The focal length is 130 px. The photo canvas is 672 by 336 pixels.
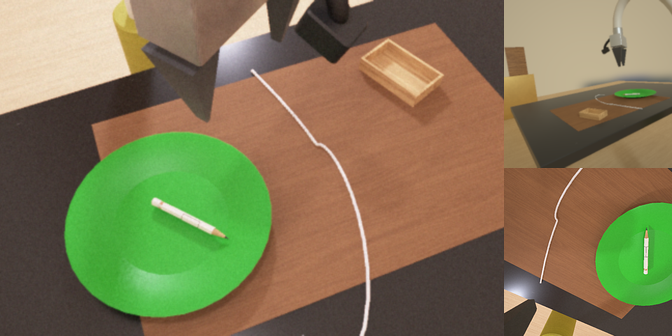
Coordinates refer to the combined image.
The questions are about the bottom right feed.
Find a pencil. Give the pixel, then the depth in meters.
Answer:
(646, 252), 0.237 meters

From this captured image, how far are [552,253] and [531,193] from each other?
11.2cm

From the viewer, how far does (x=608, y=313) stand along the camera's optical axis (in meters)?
0.322

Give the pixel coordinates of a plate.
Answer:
(666,254)

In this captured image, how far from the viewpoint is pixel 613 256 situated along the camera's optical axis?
0.255 metres

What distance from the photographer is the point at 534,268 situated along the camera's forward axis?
0.975ft

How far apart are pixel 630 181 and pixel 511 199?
0.684ft

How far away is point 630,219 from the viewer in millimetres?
221

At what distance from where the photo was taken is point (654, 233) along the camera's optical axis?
0.233 m

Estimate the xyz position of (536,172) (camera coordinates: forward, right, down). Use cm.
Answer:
(23.1, -8.0, -12.8)

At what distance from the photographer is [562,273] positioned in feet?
0.965

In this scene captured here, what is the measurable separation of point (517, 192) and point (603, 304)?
0.942 ft

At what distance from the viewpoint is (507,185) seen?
0.245 metres

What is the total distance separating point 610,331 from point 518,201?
0.372m

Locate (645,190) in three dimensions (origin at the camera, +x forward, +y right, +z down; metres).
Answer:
(0.214, 0.099, -0.106)

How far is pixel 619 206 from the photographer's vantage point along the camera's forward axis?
230 millimetres
